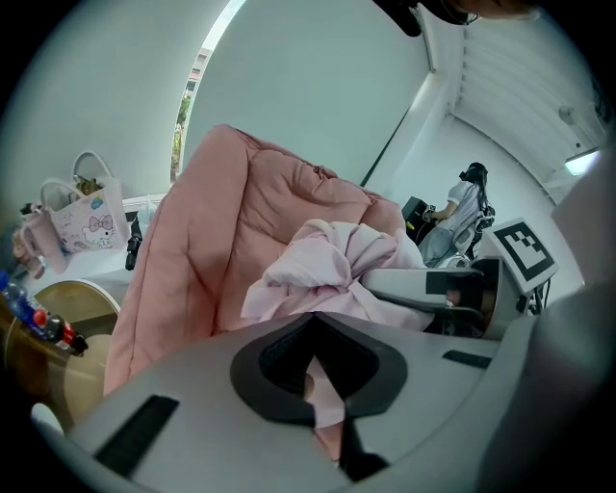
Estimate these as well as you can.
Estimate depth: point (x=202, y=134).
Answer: about 38.0cm
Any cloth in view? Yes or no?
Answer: yes
